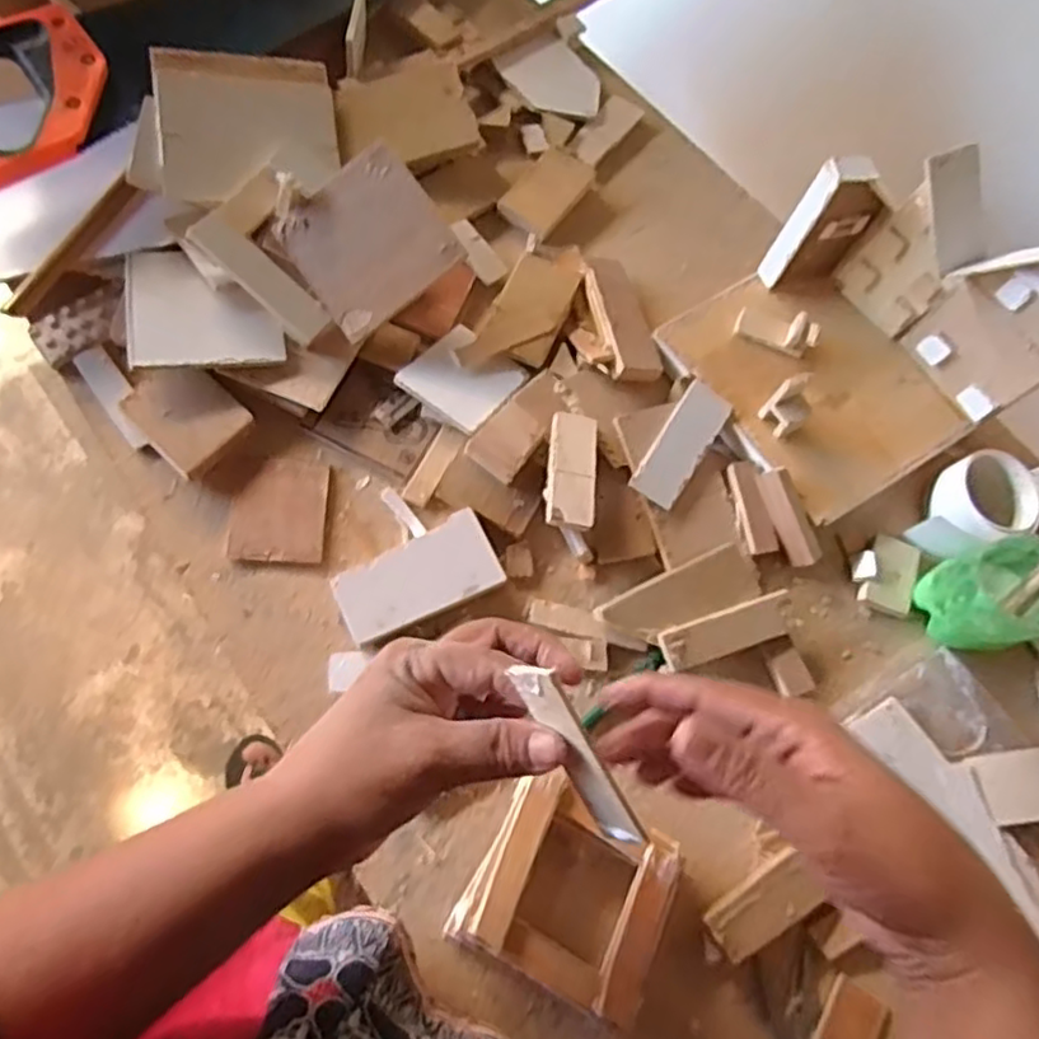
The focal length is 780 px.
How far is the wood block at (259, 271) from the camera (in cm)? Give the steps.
Edge pixels: (200, 219), (320, 334)
Real size ≈ 11.5 cm
Size in pixels = sqrt((320 - 200)^2 + (334 - 219)^2) = 166 px
Depth = focal length * real size / size in pixels = 780 * 11.5 / 166 = 54.0 cm
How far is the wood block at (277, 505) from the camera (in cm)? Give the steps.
Edge pixels: (277, 457), (277, 565)
Real size ≈ 7.2 cm
Size in pixels = 565 - 457 = 108 px
Depth = focal length * real size / size in pixels = 780 * 7.2 / 108 = 52.0 cm
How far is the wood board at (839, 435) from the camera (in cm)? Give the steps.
Edge pixels: (723, 289), (900, 480)
Real size ≈ 18.3 cm
Size in pixels = sqrt((900 - 723)^2 + (480 - 289)^2) = 260 px
Depth = focal length * real size / size in pixels = 780 * 18.3 / 260 = 54.9 cm
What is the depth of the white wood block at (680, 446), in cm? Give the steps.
Edge pixels: (714, 391), (646, 499)
Real size ≈ 8.6 cm
Size in pixels = sqrt((714 - 646)^2 + (499 - 391)^2) = 128 px
Depth = focal length * real size / size in pixels = 780 * 8.6 / 128 = 52.4 cm
